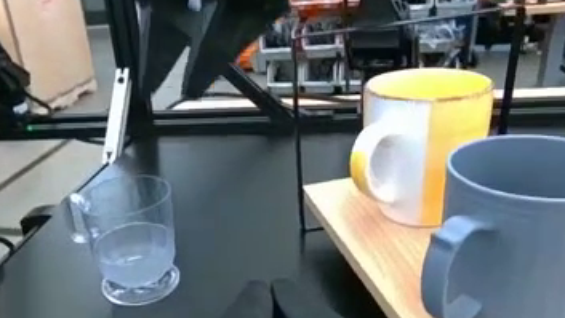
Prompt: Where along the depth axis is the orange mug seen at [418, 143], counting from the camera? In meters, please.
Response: Its depth is about 0.367 meters.

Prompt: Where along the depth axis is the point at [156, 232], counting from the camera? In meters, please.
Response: Its depth is about 0.396 meters.

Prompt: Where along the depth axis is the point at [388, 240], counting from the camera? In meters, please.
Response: Its depth is about 0.388 meters.

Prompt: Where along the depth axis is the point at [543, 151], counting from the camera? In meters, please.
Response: Its depth is about 0.312 meters.

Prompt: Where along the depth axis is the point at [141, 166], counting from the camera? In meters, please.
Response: Its depth is about 0.670 meters.

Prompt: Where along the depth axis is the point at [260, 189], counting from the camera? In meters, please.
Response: Its depth is about 0.587 meters.

